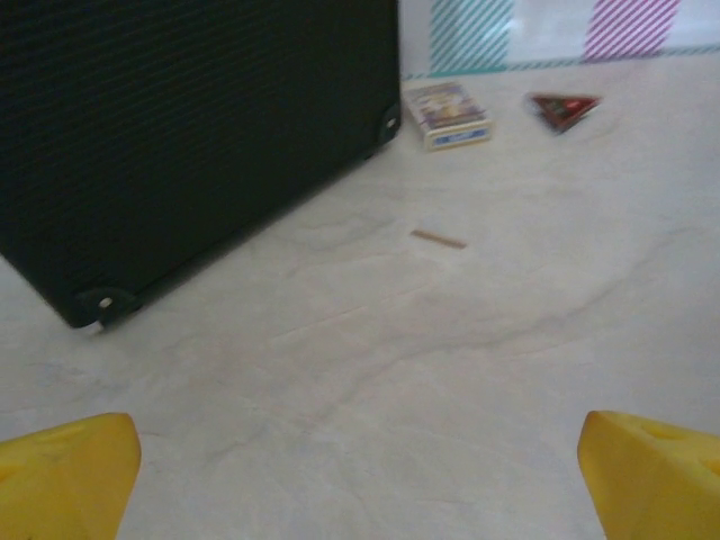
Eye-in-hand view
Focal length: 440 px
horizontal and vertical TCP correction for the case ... left: 9.2 cm and up: 3.2 cm
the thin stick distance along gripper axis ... 22.4 cm
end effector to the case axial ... 18.9 cm
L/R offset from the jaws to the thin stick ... right: 6.0 cm
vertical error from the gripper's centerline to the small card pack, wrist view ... up: 2.7 cm
